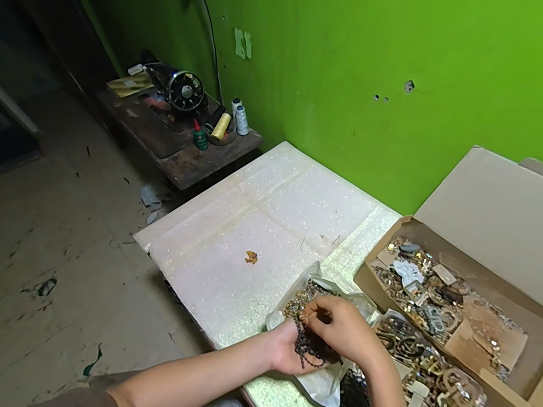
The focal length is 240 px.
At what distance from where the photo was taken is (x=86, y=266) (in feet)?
4.55

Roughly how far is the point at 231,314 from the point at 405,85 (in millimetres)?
627

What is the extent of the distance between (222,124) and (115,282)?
3.633ft

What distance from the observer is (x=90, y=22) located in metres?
1.53

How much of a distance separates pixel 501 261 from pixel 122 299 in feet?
5.09

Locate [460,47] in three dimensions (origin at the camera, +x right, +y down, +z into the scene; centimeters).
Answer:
(32.0, -26.5, 40.2)

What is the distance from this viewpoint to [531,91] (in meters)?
0.37

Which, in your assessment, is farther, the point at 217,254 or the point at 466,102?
the point at 217,254

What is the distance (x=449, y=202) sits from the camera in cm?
51.8

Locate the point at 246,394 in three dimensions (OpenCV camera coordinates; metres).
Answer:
(-0.049, 0.367, 0.456)

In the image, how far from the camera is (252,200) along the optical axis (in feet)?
2.46

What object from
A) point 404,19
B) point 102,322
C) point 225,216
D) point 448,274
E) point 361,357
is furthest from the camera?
point 102,322

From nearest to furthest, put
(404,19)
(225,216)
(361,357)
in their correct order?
1. (361,357)
2. (404,19)
3. (225,216)

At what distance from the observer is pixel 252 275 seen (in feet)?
1.98

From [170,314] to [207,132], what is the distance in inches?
36.58

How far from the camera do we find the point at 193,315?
1.815ft

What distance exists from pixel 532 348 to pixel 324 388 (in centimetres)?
43.4

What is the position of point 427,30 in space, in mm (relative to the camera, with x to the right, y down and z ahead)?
(277, -306, 420)

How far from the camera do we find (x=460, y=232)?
0.52 meters

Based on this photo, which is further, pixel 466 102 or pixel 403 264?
pixel 403 264

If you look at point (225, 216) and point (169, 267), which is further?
point (225, 216)

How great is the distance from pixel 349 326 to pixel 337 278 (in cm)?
29.2

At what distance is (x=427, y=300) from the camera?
21.15 inches
